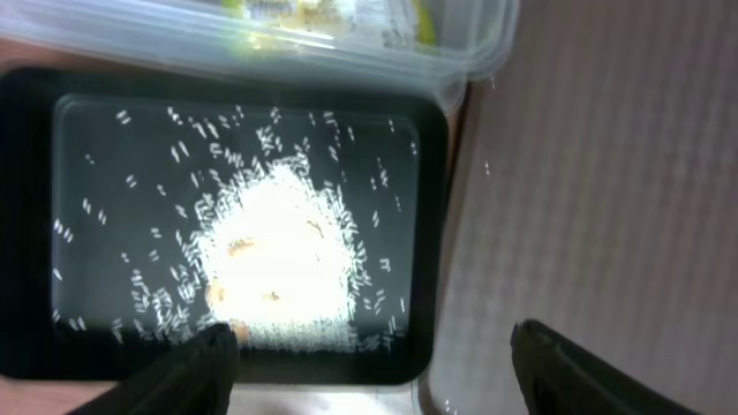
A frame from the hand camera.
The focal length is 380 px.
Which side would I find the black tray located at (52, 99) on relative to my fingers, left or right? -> left
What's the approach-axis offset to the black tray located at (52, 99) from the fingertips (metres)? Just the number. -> 0.177
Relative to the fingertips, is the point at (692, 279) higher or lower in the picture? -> higher
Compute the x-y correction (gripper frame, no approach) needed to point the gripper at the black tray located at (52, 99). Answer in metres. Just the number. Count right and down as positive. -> -0.208, -0.030
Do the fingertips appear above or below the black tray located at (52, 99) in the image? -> below
